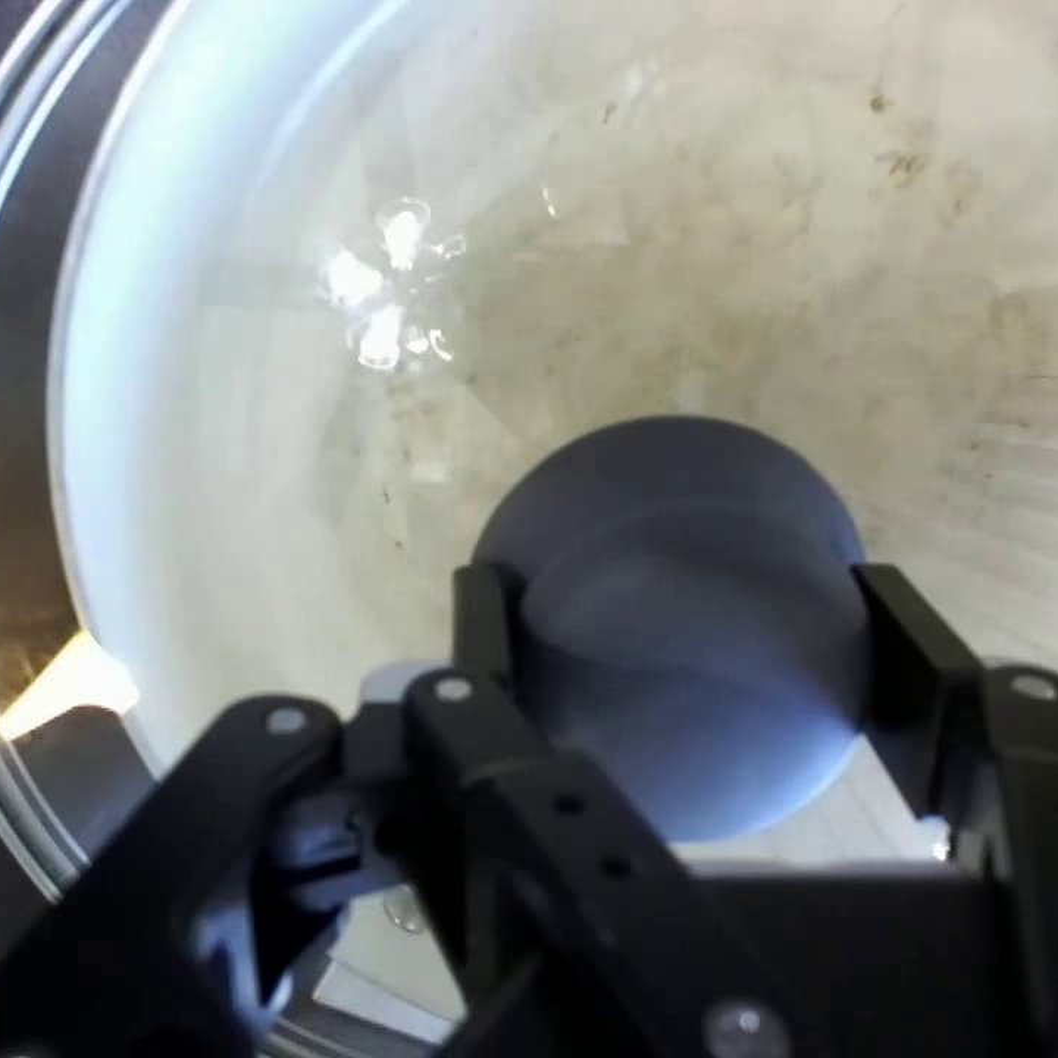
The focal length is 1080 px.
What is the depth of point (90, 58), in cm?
18.2
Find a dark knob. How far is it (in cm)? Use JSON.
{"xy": [692, 735], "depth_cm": 15.1}
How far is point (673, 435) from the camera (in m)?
0.174
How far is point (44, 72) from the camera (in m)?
0.179
